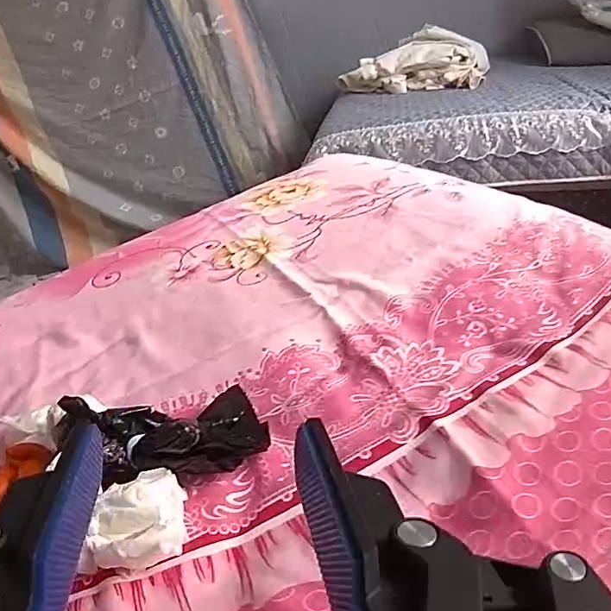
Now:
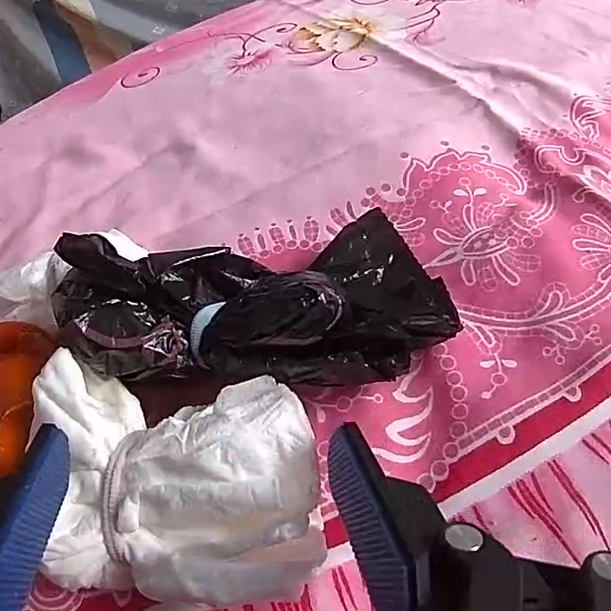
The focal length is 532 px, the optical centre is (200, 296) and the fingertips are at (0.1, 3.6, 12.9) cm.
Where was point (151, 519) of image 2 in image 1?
[103, 529]
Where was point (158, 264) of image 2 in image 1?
[111, 414]
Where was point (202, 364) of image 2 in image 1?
[132, 464]
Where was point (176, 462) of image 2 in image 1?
[115, 500]
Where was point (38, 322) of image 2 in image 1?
[44, 444]
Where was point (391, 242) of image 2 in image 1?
[243, 404]
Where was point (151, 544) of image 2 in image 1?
[103, 541]
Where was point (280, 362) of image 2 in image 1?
[169, 461]
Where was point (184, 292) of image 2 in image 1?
[124, 428]
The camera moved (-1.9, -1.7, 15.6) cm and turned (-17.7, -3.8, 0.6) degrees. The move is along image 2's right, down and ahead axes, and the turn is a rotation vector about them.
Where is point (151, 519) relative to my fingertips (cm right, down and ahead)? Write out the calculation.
In image 1: (103, 529)
Lens distortion: too large to triangulate
Estimated depth ≈ 11.8 cm
Right of the camera ≈ -1.2 cm
Down from the camera ≈ 5.3 cm
Offset = (right, down, depth) − fingertips = (-1.2, 5.3, 11.8) − (0.1, 3.6, 12.9) = (-1.3, 1.7, -1.1) cm
Would the fingertips close on that exact spot? maybe
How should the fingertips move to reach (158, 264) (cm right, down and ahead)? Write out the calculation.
In image 1: (111, 414)
Lens distortion: too large to triangulate
Estimated depth ≈ 17.1 cm
Right of the camera = (x − centre x) × depth / focal length = (158 − 200) × 17.1 / 532 = -1.4 cm
Down from the camera = (y − centre y) × depth / focal length = (264 − 296) × 17.1 / 532 = -1.0 cm
Offset = (right, down, depth) − fingertips = (-1.4, -1.0, 17.1) − (0.1, 3.6, 12.9) = (-1.5, -4.6, 4.2) cm
Would the fingertips close on that exact spot? no
